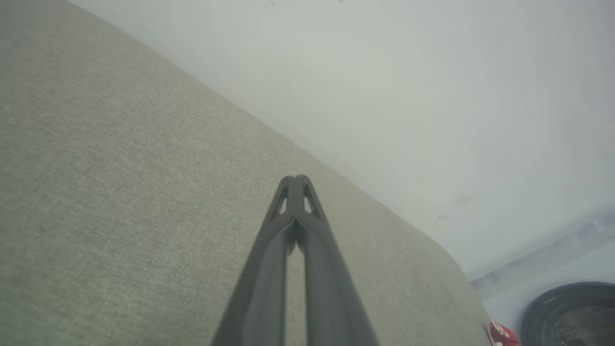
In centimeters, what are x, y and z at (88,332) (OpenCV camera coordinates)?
(-12.3, 9.5, 12.4)

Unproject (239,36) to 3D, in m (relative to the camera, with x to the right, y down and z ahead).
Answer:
(-0.151, -0.290, 0.528)

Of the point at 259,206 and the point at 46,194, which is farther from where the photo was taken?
the point at 259,206

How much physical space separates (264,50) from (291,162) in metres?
0.314

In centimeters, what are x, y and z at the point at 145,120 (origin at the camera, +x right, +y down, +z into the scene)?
(-17.2, -4.7, 24.8)

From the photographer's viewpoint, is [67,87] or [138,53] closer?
[67,87]

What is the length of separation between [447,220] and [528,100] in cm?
45.6

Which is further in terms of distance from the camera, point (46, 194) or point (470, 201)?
point (470, 201)

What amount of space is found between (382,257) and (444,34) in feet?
1.639

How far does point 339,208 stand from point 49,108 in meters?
0.346

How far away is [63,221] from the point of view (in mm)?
148

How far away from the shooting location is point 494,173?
72.6cm

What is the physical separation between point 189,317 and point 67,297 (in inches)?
2.82

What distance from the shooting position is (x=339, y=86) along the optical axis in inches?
23.06

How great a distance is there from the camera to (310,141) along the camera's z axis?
2.200ft

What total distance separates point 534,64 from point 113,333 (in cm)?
85.4

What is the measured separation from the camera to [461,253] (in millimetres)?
958

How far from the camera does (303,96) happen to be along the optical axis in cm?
60.1

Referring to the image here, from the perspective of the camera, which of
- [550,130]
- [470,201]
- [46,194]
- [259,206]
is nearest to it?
[46,194]

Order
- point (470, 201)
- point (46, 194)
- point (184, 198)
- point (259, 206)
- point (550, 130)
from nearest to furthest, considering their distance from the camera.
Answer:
1. point (46, 194)
2. point (184, 198)
3. point (259, 206)
4. point (550, 130)
5. point (470, 201)

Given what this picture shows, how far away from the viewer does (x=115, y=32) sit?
1.119 feet

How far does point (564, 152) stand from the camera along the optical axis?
0.677m

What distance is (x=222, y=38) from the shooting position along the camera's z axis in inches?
20.91
